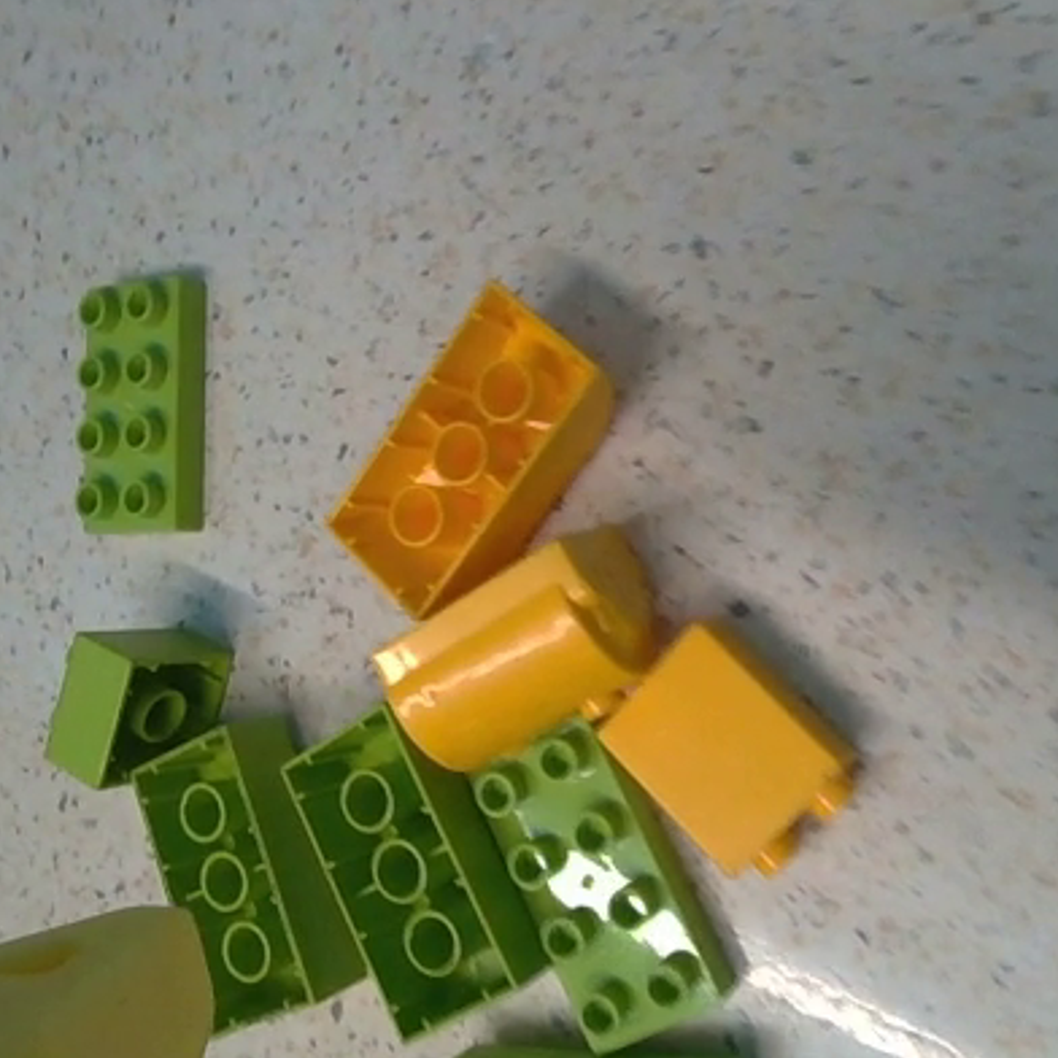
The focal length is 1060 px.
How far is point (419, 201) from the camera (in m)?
0.244
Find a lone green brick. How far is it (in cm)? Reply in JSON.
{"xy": [144, 400], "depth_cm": 26.2}
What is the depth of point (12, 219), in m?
0.296
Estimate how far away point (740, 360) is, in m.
0.213
